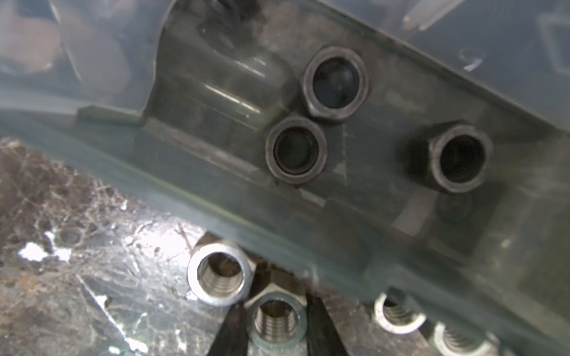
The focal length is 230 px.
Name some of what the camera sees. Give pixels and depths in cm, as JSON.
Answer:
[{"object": "silver nut", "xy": [277, 323], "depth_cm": 9.3}]

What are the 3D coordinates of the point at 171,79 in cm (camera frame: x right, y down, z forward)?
(-4.1, -3.3, 8.2)

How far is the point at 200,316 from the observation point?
0.322 ft

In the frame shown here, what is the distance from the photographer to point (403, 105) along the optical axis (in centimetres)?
8.6

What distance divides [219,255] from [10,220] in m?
0.086

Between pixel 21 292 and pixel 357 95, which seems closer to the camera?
pixel 357 95

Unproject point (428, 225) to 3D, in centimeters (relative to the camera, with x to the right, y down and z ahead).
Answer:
(5.6, 1.7, 9.3)

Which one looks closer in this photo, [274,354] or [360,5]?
[360,5]

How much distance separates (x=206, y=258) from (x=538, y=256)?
0.385 feet

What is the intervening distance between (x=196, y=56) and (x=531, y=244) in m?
0.145

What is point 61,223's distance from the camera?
9.2 centimetres

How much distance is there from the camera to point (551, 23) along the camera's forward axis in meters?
0.052

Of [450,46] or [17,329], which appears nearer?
[450,46]

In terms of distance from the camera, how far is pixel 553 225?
0.307 feet

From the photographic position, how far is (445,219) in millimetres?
93

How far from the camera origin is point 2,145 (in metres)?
0.087

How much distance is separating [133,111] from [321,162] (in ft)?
0.216

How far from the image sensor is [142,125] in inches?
3.20
